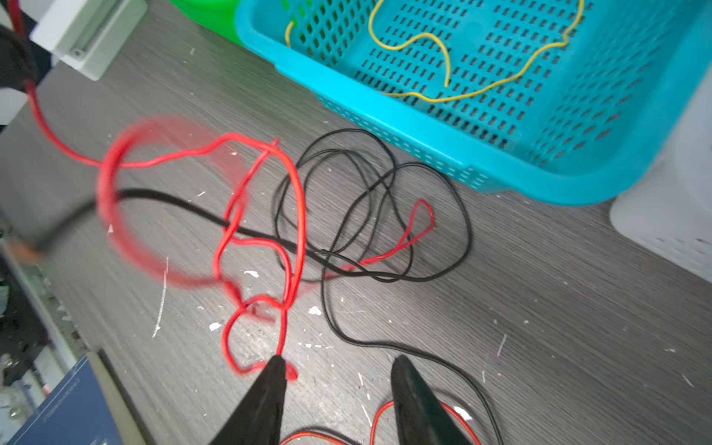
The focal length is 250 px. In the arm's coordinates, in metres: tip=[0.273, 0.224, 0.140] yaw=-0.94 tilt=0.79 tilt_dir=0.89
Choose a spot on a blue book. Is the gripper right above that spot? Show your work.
Blue book: at (82, 414)
Where the gripper would land: (379, 333)
Error right in the picture ≈ -0.287 m
Error up in the picture ≈ -0.078 m
Picture right, in the arm's axes = (cos(yaw), sin(yaw)) = (cos(-0.94), sin(-0.94)) = (0.590, -0.808)
Picture up, in the arm's axes = (-sin(yaw), cos(yaw)) = (0.808, 0.590)
Move = error right × picture right + error up × picture up = -0.287 × (0.590, -0.808) + (-0.078) × (0.808, 0.590) = (-0.232, 0.186) m
Goal = tip + move = (0.273, 0.224) + (-0.232, 0.186) = (0.041, 0.410) m
Length of the move = √((-0.232)² + 0.186²) = 0.297 m
Lined up (within 0.02 m)? 0.297 ≥ 0.02, so no
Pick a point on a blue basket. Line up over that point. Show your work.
Blue basket: at (562, 136)
Where the gripper would land: (379, 333)
Error right in the picture ≈ 0.127 m
Error up in the picture ≈ 0.120 m
Picture right, in the arm's axes = (cos(yaw), sin(yaw)) = (cos(-0.94), sin(-0.94)) = (0.590, -0.808)
Picture up, in the arm's axes = (-sin(yaw), cos(yaw)) = (0.808, 0.590)
Move = error right × picture right + error up × picture up = 0.127 × (0.590, -0.808) + 0.120 × (0.808, 0.590) = (0.172, -0.032) m
Goal = tip + move = (0.273, 0.224) + (0.172, -0.032) = (0.445, 0.192) m
Length of the move = √(0.172² + (-0.032)²) = 0.175 m
Lined up to begin with (within 0.02 m)? 0.175 ≥ 0.02, so no
